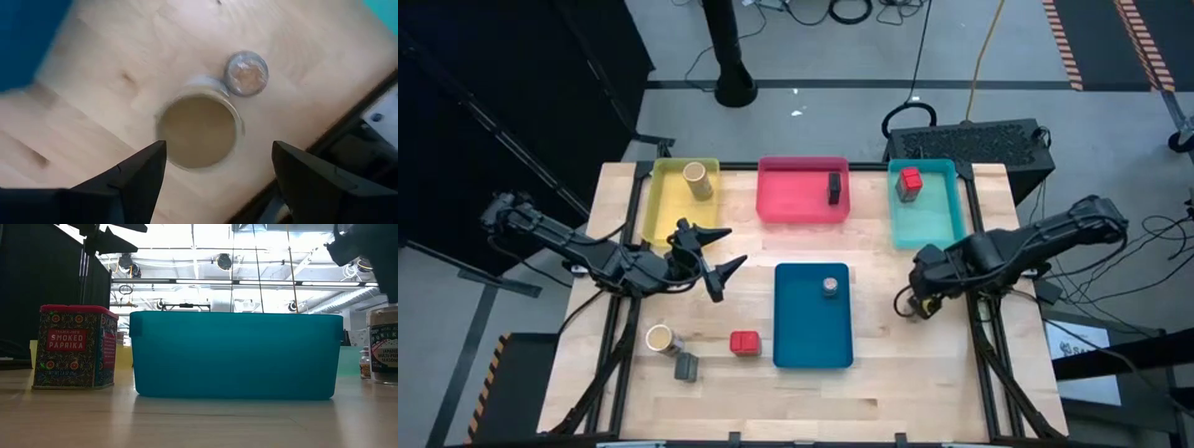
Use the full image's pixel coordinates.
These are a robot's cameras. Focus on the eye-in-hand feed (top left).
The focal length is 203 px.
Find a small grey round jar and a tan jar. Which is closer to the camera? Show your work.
Small grey round jar: at (246, 73), depth ≈ 17.6 cm
Tan jar: at (199, 130), depth ≈ 13.6 cm
Compare the depths: 13.6 < 17.6
Closer to the camera: tan jar
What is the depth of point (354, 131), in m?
0.203
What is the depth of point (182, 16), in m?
0.217
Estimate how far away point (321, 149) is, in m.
0.236
